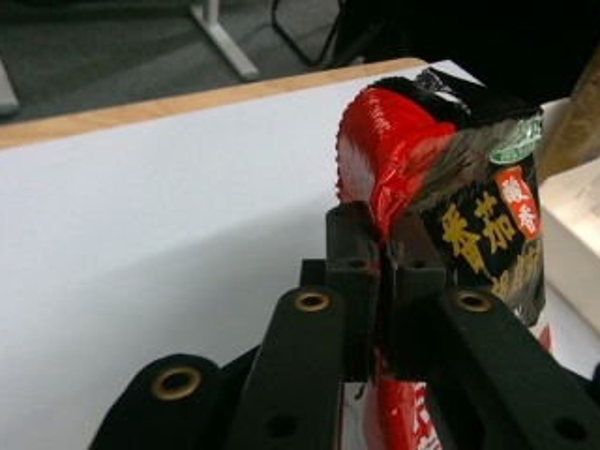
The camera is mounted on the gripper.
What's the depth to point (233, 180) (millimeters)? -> The depth is 293 mm.
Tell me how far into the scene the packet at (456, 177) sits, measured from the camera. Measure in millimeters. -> 127 mm.
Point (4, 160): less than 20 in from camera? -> yes
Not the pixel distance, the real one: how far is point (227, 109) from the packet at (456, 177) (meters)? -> Approximately 0.255 m.
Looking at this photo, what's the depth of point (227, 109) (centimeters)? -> Maybe 34.3 cm.
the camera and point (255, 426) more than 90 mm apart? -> no
